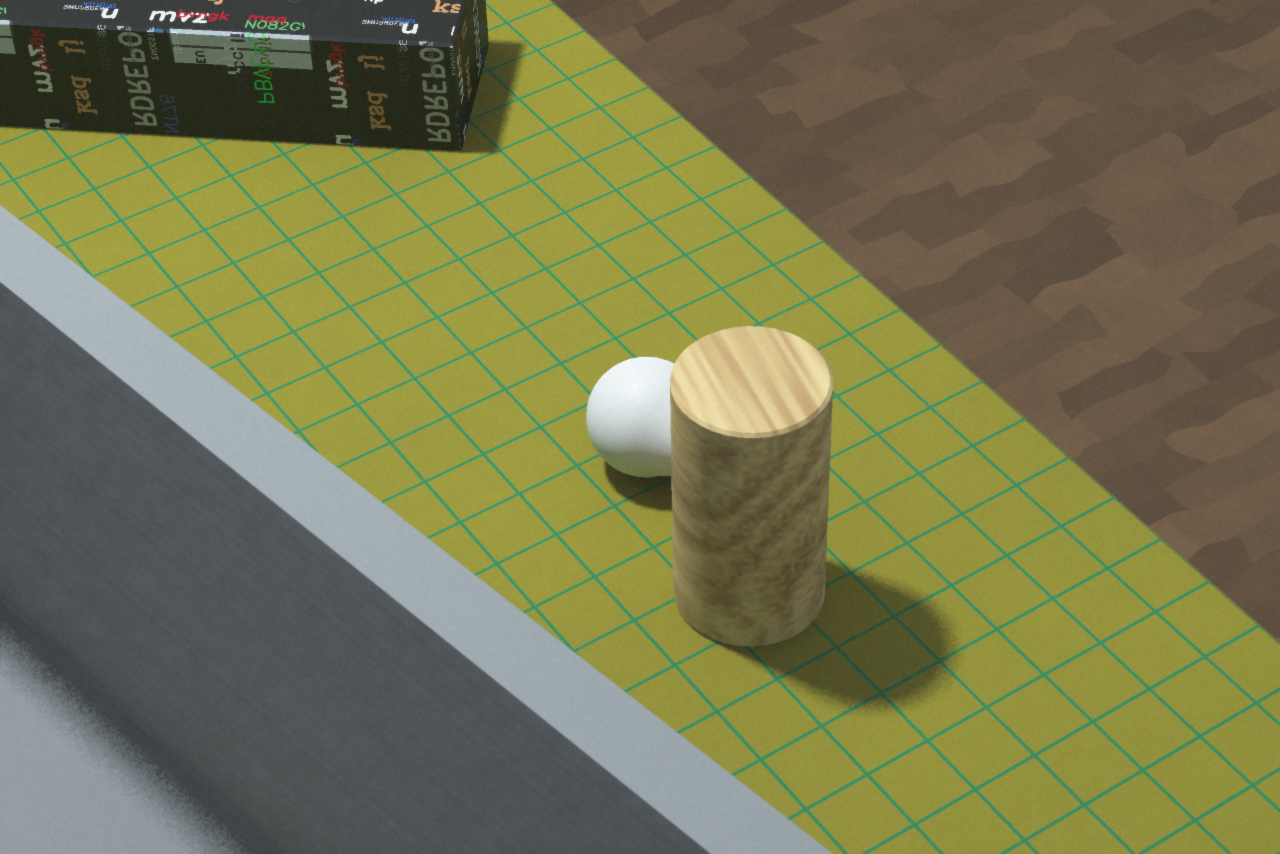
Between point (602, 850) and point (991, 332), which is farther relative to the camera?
point (991, 332)

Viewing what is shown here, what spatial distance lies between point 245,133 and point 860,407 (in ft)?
0.63

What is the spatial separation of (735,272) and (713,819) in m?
0.29

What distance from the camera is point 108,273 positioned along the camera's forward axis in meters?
0.69

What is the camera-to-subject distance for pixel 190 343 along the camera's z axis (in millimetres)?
666

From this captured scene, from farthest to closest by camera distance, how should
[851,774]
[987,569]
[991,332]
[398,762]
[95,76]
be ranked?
[991,332]
[95,76]
[987,569]
[851,774]
[398,762]

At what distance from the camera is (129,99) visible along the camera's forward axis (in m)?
0.72

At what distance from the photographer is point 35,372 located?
20.12 inches

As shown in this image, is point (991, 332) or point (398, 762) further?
point (991, 332)

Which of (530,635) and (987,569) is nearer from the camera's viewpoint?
(530,635)

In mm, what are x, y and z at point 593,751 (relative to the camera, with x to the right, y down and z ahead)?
(-7, 50, 418)

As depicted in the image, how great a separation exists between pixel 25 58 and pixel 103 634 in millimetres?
213

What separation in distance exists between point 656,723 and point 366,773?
0.09 meters

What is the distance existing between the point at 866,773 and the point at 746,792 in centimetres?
15.8

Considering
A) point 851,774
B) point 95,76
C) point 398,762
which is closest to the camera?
point 398,762

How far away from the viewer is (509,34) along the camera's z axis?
75.6 centimetres

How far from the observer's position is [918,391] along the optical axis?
2.128 feet

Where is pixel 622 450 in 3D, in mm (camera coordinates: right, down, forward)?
(-4, 5, 614)

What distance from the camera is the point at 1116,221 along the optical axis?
6.507 ft

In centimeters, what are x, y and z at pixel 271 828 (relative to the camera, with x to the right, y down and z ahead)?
(-7.4, 8.1, 54.5)

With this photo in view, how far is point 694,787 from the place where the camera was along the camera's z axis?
412 mm

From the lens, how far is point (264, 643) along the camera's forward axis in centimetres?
49.5

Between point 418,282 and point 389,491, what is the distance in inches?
2.91
